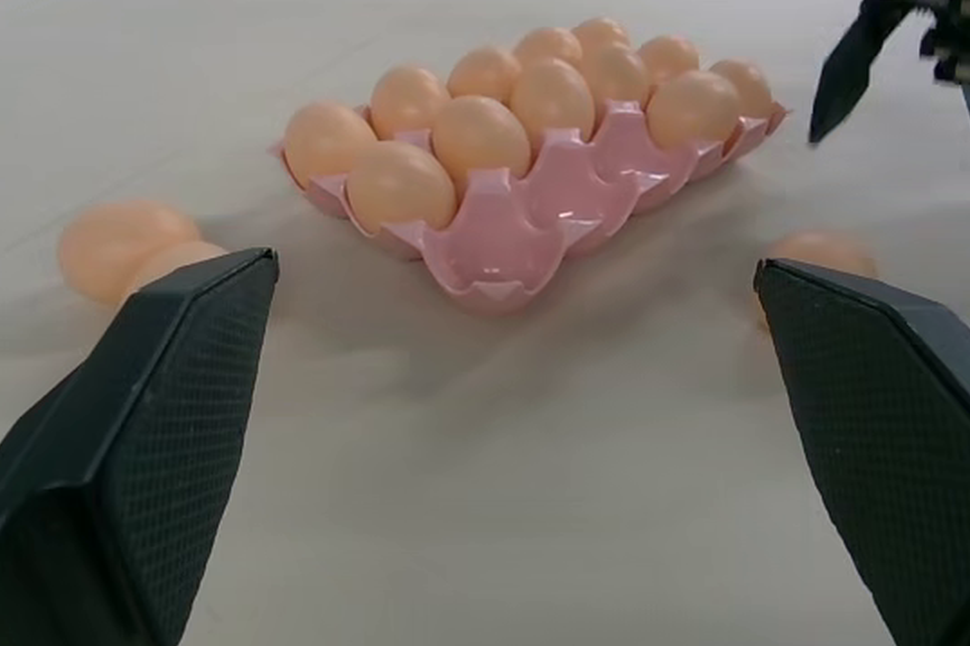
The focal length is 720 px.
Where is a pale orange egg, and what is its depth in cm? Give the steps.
Position in the image: (398, 184)
Endpoints: (347, 190), (452, 182)
Apparent size = sqrt((452 - 347)^2 + (190 - 182)^2) = 105 px
Physical size: about 3.8 cm
Distance from the camera = focal length * physical size / apparent size = 720 * 3.8 / 105 = 26.1 cm
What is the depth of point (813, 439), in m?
0.087
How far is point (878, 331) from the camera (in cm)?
7.5
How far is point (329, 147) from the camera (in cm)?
27.6
